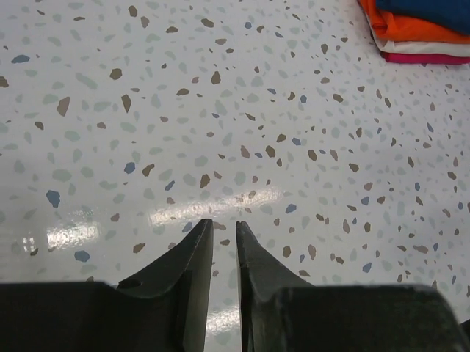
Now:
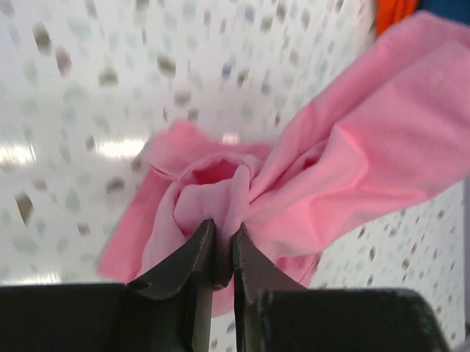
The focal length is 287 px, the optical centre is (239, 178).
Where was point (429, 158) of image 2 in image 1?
out of view
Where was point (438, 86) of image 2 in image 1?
out of view
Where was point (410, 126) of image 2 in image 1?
out of view
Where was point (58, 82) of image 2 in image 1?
[147, 46]
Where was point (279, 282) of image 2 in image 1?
on the gripper
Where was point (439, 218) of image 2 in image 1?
out of view
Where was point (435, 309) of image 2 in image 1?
on the gripper
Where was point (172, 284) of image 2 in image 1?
on the gripper
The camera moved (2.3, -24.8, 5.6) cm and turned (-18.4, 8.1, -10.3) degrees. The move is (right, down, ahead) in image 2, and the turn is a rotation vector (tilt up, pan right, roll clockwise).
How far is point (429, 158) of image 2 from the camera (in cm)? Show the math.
Match in image 1: out of view, so can't triangulate
Depth by eye ~ 17.4 cm
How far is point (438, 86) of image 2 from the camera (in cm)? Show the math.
Match in image 1: out of view, so can't triangulate
Depth by eye ~ 16.5 cm
